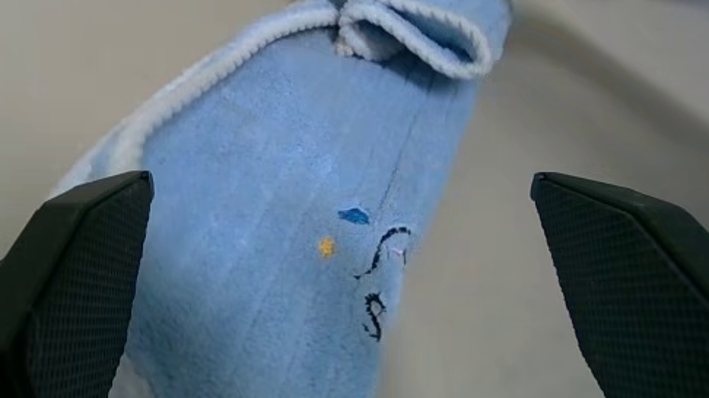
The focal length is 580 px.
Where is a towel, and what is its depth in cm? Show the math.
Position in the image: (298, 152)
Endpoints: (117, 126), (422, 232)
Size in pixels = √((422 − 117)² + (232 − 126)²) = 323 px
True size ≈ 10.4 cm
Distance from the camera = focal length × true size / size in pixels = 580 × 10.4 / 323 = 18.7 cm
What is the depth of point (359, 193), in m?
0.192
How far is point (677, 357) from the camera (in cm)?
6.6
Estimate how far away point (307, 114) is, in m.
0.210
